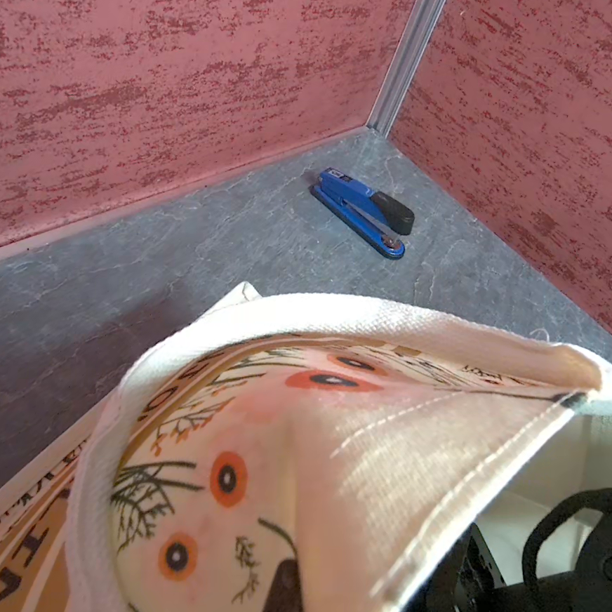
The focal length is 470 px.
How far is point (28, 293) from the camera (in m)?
0.452
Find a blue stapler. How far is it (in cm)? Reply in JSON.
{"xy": [370, 210], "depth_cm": 63.6}
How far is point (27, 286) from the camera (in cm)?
45.5
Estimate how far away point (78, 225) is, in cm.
51.7
